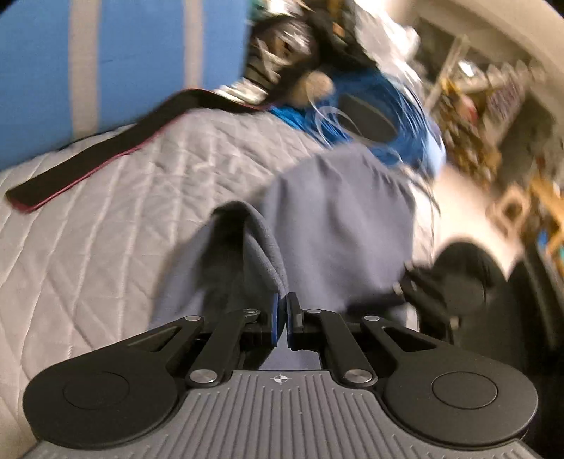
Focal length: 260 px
[request] The blue cushion at (141, 60) further away than the pale quilted bedspread at (106, 219)? Reply YES or NO.
[reply] YES.
[request] Pixel (296, 108) further away than the grey-blue fleece garment at (338, 219)? Reply YES or NO.
[reply] YES.
[request] The black strap at (106, 152) further away than pixel (282, 97)? Reply YES or NO.
[reply] NO.
[request] Pixel (78, 176) further away than pixel (378, 90)? Reply YES or NO.
[reply] NO.
[request] Pixel (372, 233) further away than pixel (290, 138)? Reply YES or NO.
[reply] NO.
